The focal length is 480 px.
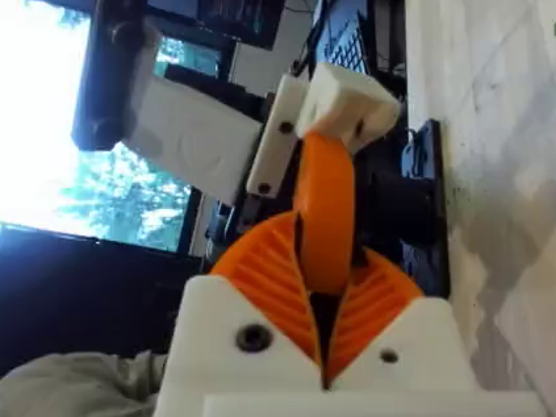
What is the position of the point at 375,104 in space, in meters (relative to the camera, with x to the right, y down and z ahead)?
(0.044, -0.047, 0.213)

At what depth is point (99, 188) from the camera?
2.87 meters

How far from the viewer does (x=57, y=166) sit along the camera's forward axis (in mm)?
2855

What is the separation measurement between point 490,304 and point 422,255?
0.348 feet

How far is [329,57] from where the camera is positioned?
2.936ft

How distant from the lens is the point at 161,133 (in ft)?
1.06

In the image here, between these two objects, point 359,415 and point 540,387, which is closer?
point 359,415

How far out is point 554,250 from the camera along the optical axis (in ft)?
0.95

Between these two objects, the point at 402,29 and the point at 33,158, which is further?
the point at 33,158

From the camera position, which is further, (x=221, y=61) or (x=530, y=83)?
(x=221, y=61)

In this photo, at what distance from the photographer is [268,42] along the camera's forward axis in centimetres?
213.7

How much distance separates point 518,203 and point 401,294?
212mm

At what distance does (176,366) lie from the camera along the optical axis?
13.6 centimetres

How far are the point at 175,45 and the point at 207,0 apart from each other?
1.47 m

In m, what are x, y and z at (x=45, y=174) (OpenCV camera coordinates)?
(-1.307, -0.194, 2.825)

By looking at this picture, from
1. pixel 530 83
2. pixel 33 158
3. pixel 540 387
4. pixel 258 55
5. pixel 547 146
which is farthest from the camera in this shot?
pixel 258 55

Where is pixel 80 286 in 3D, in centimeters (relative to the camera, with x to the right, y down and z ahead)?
(-63.5, 25.2, 161.3)

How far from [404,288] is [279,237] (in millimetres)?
50

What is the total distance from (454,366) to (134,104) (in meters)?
0.26

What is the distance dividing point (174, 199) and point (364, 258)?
2.83 m

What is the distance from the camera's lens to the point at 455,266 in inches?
15.91

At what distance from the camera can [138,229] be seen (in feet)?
9.30

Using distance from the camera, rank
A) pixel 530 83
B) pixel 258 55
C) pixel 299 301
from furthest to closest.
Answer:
pixel 258 55 > pixel 530 83 > pixel 299 301
